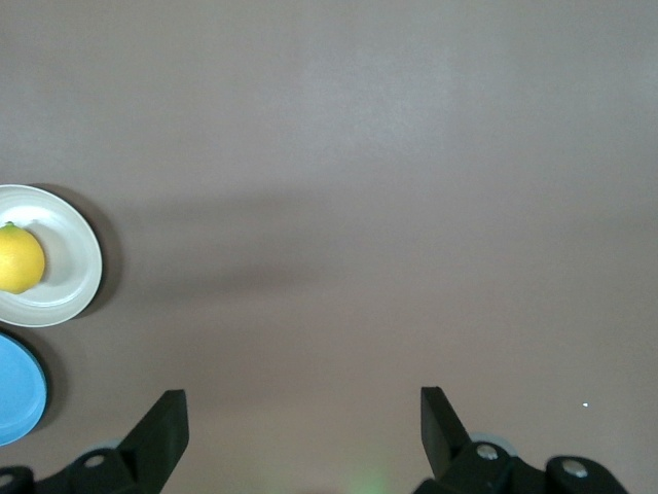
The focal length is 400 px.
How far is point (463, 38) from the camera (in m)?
0.513
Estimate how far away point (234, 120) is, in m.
0.523
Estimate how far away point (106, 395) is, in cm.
61.2
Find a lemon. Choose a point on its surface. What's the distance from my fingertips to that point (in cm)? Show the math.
Where the fingertips would meet: at (305, 393), depth ≈ 16.4 cm
Lemon: at (19, 258), depth ≈ 49.2 cm
Forward = object depth - fingertip depth = 49.2 - 16.4 = 32.8 cm
Right of the fingertips ≈ -38.0 cm
Down from the fingertips ≈ -4.7 cm
Total distance = √(forward² + right² + down²) = √(32.8² + (-38.0)² + (-4.7)²) = 50.4 cm
